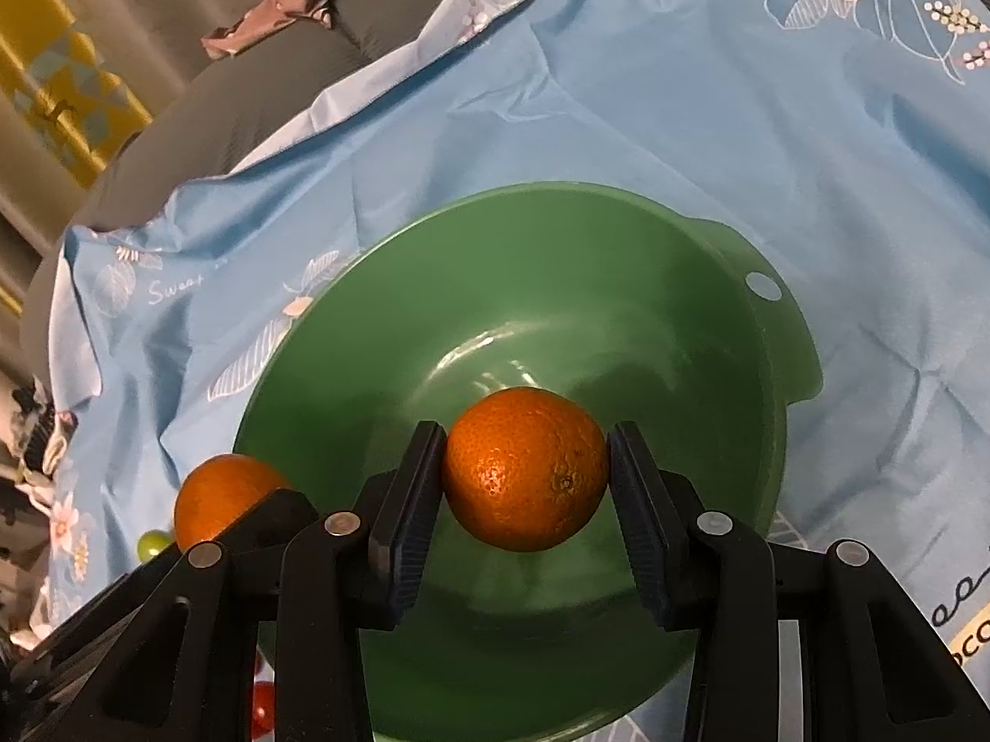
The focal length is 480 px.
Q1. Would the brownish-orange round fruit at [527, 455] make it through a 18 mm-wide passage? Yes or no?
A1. no

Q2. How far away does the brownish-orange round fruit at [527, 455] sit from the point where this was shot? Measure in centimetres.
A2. About 9.9 cm from the camera.

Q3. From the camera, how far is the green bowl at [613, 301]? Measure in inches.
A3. Roughly 8.2 in from the viewpoint.

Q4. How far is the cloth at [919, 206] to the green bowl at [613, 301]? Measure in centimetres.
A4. 18.5 cm or so.

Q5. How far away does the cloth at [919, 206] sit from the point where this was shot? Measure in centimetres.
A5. Approximately 19.3 cm.

